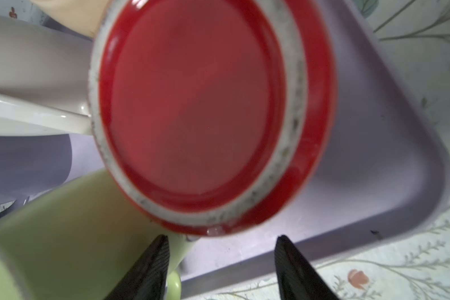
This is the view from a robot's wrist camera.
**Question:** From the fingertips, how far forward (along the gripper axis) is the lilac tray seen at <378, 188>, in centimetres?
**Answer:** Estimated 2.3 centimetres.

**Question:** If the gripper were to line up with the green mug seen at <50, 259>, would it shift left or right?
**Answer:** Left, that's it.

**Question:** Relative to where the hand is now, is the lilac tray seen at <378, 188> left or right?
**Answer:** Hmm, right.

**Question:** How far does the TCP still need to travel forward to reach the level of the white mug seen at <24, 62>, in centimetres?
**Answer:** Something like 6.6 centimetres.

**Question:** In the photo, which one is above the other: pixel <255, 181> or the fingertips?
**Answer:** Pixel <255, 181> appears above the fingertips in the photo.

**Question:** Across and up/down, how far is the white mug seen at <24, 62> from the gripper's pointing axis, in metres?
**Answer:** It's 0.123 metres to the left and 0.073 metres up.

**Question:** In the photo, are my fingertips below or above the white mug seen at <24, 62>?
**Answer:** The fingertips appear below the white mug seen at <24, 62> in the photo.

